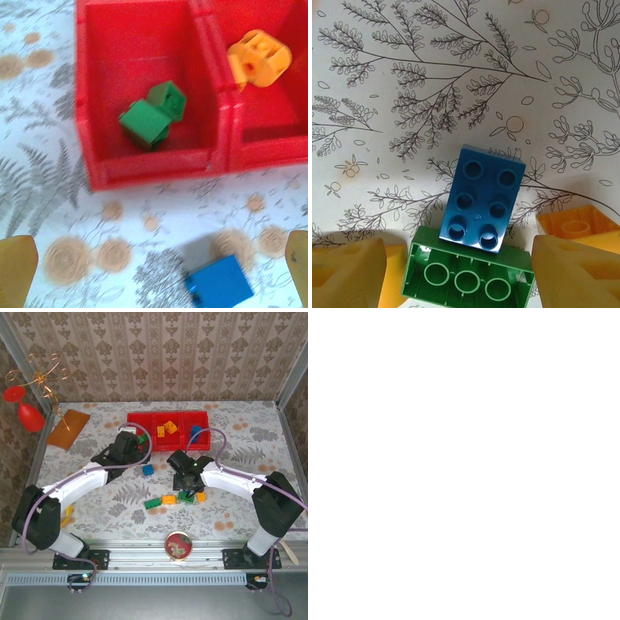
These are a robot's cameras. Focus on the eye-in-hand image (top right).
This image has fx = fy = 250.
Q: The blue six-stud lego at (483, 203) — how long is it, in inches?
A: 1.9 inches or so.
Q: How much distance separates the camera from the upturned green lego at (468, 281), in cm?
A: About 12.9 centimeters from the camera.
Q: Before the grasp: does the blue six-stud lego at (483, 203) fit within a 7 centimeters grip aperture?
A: yep
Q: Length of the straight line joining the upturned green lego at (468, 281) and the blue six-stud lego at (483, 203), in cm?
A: Approximately 4.3 centimeters.
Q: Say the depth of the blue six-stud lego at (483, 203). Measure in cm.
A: It's about 12.1 centimeters away.
